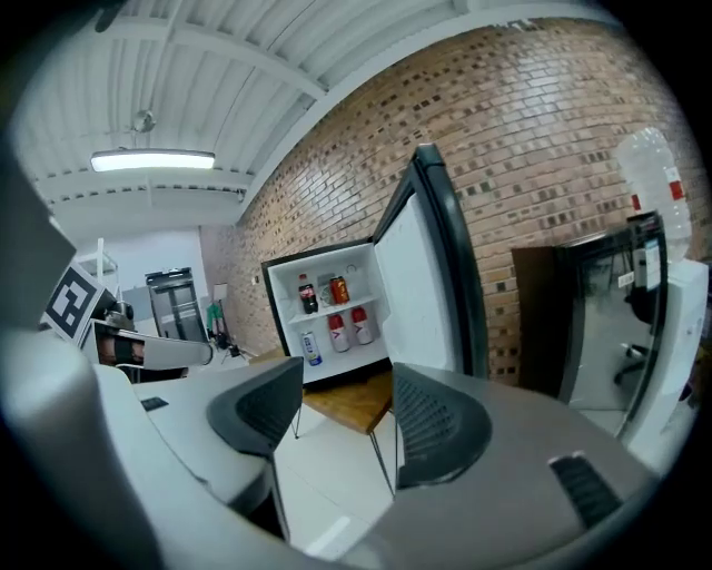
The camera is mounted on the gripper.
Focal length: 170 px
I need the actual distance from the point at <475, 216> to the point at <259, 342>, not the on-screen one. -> 3.2 meters.
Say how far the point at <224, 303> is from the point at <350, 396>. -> 4.8 meters.
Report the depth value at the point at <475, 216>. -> 0.7 meters.
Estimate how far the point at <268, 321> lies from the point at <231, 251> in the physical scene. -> 1.7 meters.
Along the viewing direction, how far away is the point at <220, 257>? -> 3.4 meters.
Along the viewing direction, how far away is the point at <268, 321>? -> 2.2 meters.
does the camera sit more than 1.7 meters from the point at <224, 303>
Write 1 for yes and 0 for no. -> 1
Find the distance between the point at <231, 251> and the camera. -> 2.8 meters.
